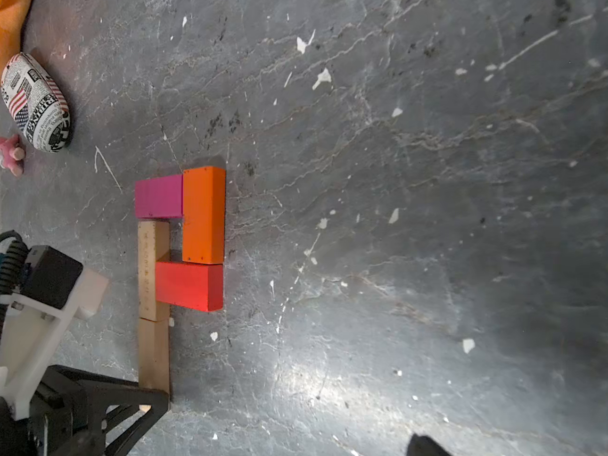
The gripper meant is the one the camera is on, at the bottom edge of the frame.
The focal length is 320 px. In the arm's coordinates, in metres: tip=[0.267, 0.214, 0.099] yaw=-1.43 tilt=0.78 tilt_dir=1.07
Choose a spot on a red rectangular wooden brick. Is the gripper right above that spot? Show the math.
Red rectangular wooden brick: pixel (187, 284)
Going straight down, the gripper lands at: (365, 370)
Error right in the image ≈ -0.122 m
Error up in the image ≈ 0.036 m
Image right, in the arm's axes = (cos(yaw), sin(yaw)) = (cos(-1.43), sin(-1.43)) = (0.140, -0.990)
Image up, in the arm's axes = (-sin(yaw), cos(yaw)) = (0.990, 0.140)
Move = error right × image right + error up × image up = -0.122 × (0.140, -0.990) + 0.036 × (0.990, 0.140) = (0.019, 0.126) m
Goal = tip + move = (0.267, 0.214) + (0.019, 0.126) = (0.286, 0.340) m
Length of the move = √(0.019² + 0.126²) = 0.127 m
Lined up (within 0.02 m)? 0.127 ≥ 0.02, so no
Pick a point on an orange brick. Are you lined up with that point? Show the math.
Orange brick: pixel (203, 180)
Going straight down, the gripper lands at: (365, 370)
Error right in the image ≈ -0.104 m
Error up in the image ≈ 0.102 m
Image right, in the arm's axes = (cos(yaw), sin(yaw)) = (cos(-1.43), sin(-1.43)) = (0.140, -0.990)
Image up, in the arm's axes = (-sin(yaw), cos(yaw)) = (0.990, 0.140)
Move = error right × image right + error up × image up = -0.104 × (0.140, -0.990) + 0.102 × (0.990, 0.140) = (0.086, 0.117) m
Goal = tip + move = (0.267, 0.214) + (0.086, 0.117) = (0.353, 0.331) m
Length of the move = √(0.086² + 0.117²) = 0.145 m
Lined up (within 0.02 m)? 0.145 ≥ 0.02, so no
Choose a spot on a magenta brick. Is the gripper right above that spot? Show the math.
Magenta brick: pixel (159, 194)
Going straight down, the gripper lands at: (365, 370)
Error right in the image ≈ -0.152 m
Error up in the image ≈ 0.098 m
Image right, in the arm's axes = (cos(yaw), sin(yaw)) = (cos(-1.43), sin(-1.43)) = (0.140, -0.990)
Image up, in the arm's axes = (-sin(yaw), cos(yaw)) = (0.990, 0.140)
Move = error right × image right + error up × image up = -0.152 × (0.140, -0.990) + 0.098 × (0.990, 0.140) = (0.076, 0.164) m
Goal = tip + move = (0.267, 0.214) + (0.076, 0.164) = (0.343, 0.378) m
Length of the move = √(0.076² + 0.164²) = 0.181 m
Lined up (within 0.02 m)? 0.181 ≥ 0.02, so no
